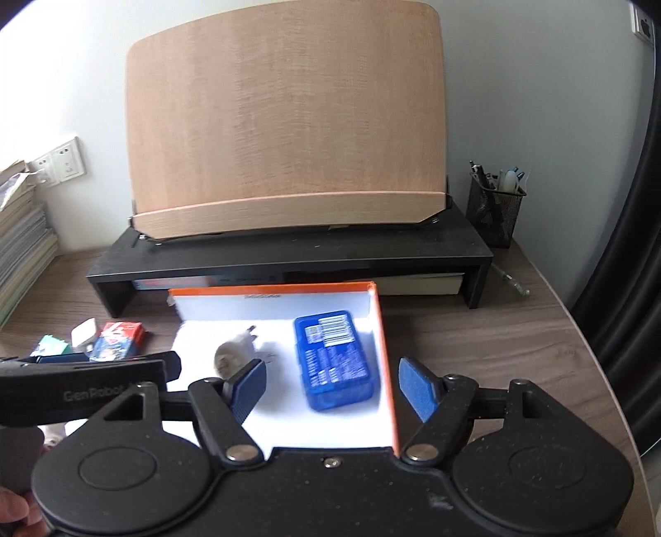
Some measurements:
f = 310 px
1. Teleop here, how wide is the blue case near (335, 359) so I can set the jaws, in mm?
55
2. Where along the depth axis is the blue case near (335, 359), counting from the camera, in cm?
25.7
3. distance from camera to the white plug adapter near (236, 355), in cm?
24.2
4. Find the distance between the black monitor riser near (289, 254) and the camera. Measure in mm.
312
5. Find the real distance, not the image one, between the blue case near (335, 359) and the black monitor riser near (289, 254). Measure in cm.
11.9
